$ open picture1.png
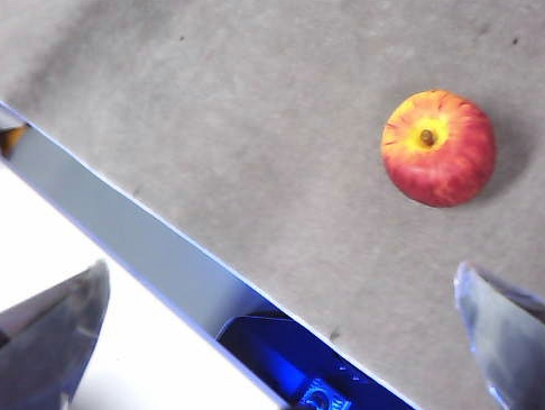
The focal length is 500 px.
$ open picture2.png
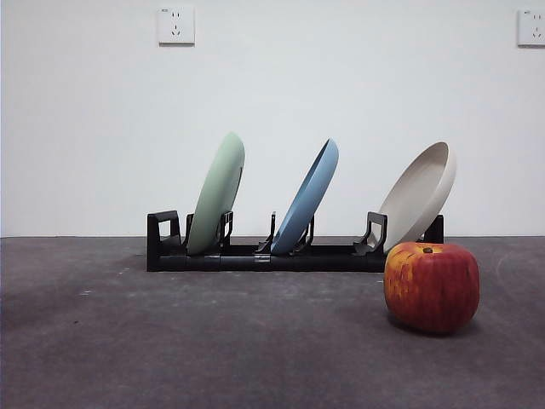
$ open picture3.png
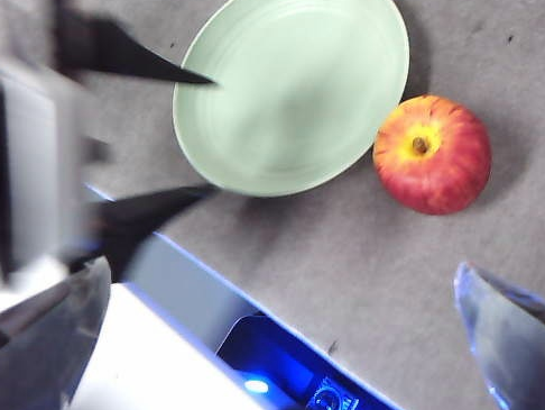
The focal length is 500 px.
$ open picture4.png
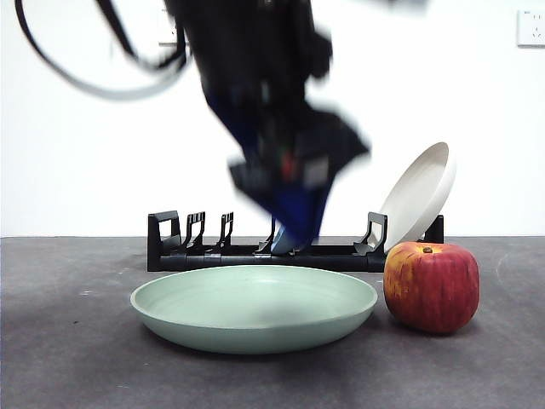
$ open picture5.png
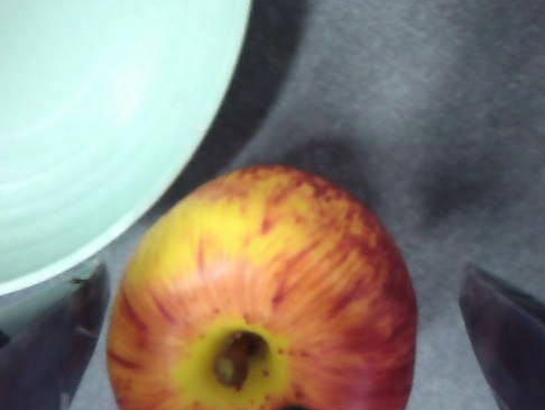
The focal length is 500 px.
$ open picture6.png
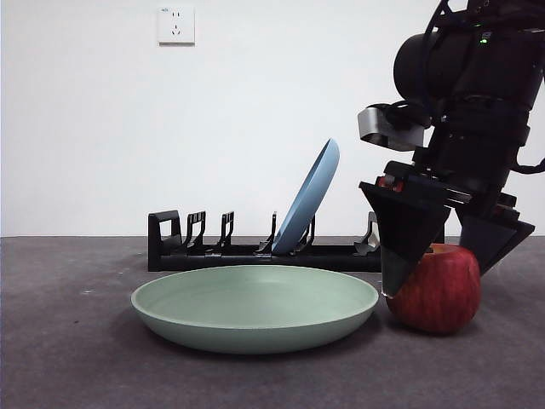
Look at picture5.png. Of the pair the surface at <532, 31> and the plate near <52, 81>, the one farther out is the plate near <52, 81>.
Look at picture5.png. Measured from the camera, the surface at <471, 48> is 14.4 cm away.
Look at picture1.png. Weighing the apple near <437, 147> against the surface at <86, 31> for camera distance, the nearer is the apple near <437, 147>.
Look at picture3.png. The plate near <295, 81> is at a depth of 41.8 cm.
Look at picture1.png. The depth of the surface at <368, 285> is 35.2 cm.
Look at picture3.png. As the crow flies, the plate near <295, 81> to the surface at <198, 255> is 16.4 cm.
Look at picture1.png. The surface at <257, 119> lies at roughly 42.9 cm from the camera.
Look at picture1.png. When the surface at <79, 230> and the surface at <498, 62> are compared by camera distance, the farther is the surface at <79, 230>.
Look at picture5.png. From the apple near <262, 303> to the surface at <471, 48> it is 10.0 cm.
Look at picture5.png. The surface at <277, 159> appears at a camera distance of 15.8 cm.
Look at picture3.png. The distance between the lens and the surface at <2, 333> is 9.3 cm.
